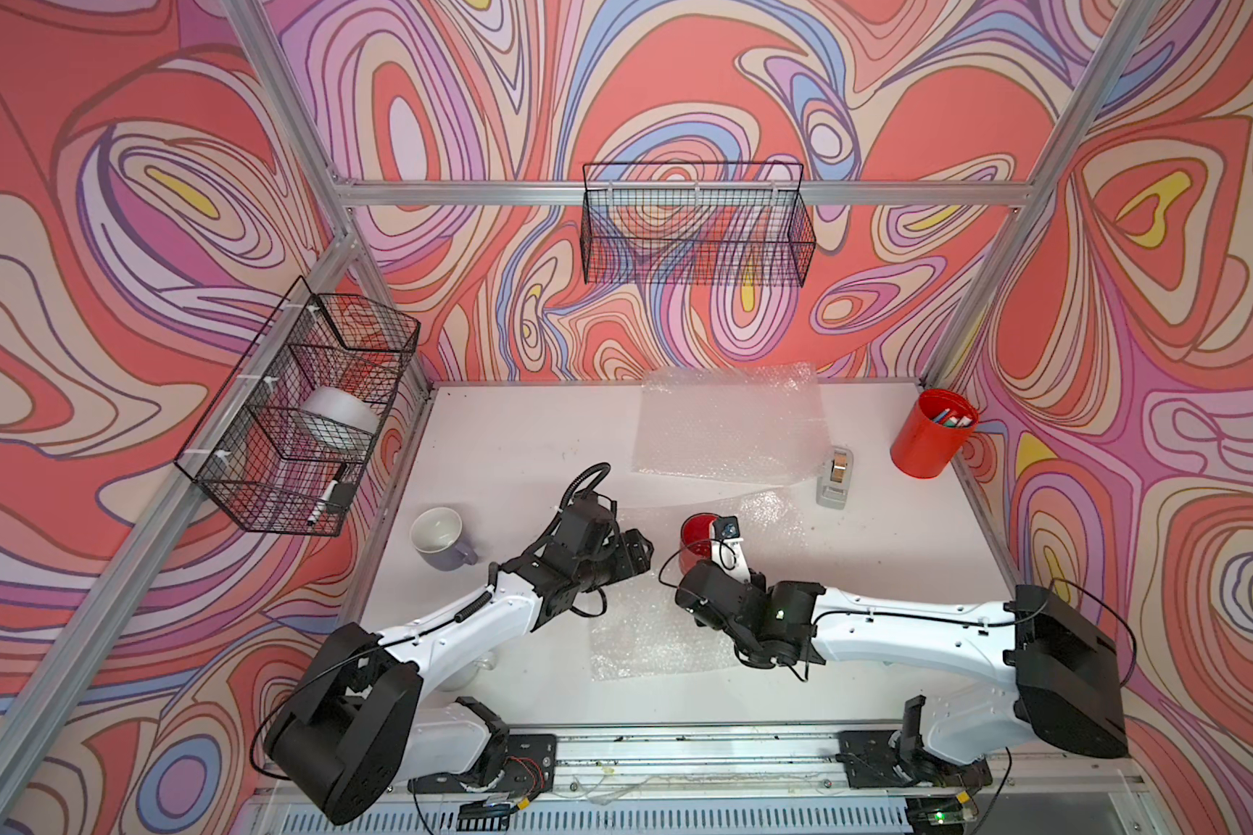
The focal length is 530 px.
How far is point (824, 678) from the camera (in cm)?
81.9
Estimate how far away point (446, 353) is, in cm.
119.3
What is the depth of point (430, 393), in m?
1.235
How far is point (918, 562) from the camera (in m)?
0.946
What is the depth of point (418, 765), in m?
0.527
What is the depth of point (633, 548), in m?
0.788
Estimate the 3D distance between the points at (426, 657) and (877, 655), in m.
0.419
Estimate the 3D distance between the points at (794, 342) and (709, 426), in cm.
27.4
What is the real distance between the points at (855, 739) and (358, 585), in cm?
86.5
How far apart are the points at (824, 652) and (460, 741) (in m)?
0.411
